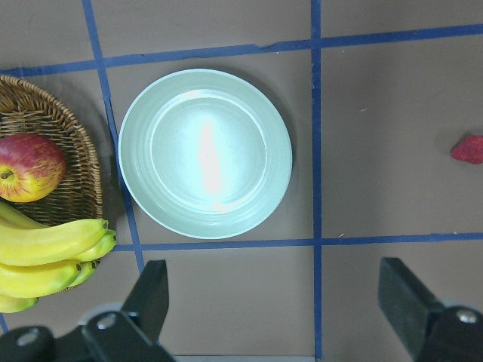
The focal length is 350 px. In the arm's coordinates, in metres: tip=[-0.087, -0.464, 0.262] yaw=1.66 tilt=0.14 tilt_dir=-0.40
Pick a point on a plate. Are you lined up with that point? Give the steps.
Plate: pixel (205, 150)
Going straight down, the gripper lands at: (276, 143)
Error right in the image ≈ -0.082 m
Error up in the image ≈ -0.010 m
Image right, in the arm's axes = (cos(yaw), sin(yaw)) = (cos(1.66), sin(1.66)) = (-0.089, 0.996)
Image up, in the arm's axes = (-sin(yaw), cos(yaw)) = (-0.996, -0.089)
Move = error right × image right + error up × image up = -0.082 × (-0.089, 0.996) + (-0.010) × (-0.996, -0.089) = (0.017, -0.081) m
New position = tip + move = (-0.087, -0.464) + (0.017, -0.081) = (-0.070, -0.545) m
Distance to move = √(0.017² + (-0.081)²) = 0.083 m
Lined up (within 0.02 m)? 0.083 ≥ 0.02, so no
